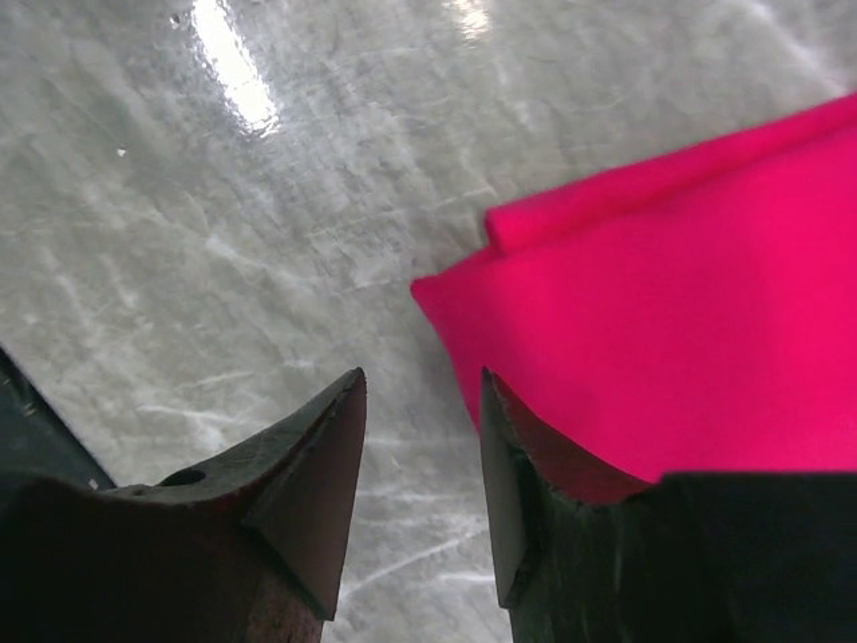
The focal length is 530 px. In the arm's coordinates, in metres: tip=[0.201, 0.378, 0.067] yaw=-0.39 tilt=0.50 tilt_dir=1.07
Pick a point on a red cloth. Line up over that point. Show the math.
Red cloth: pixel (662, 302)
Spot straight below the gripper: (418, 316)
Error right in the image: about 0.080 m
Error up in the image: about 0.013 m
Image right, in the arm's axes = (cos(yaw), sin(yaw)) = (cos(-0.39), sin(-0.39)) = (0.925, -0.380)
Image up, in the arm's axes = (-sin(yaw), cos(yaw)) = (0.380, 0.925)
Move = error right * image right + error up * image up = 0.080 * (0.925, -0.380) + 0.013 * (0.380, 0.925) = (0.079, -0.018) m
New position = tip + move = (0.201, 0.378) + (0.079, -0.018) = (0.280, 0.360) m
Length of the move = sqrt(0.079^2 + (-0.018)^2) = 0.081 m
Lined up before the move (within 0.02 m)? 0.081 >= 0.02, so no
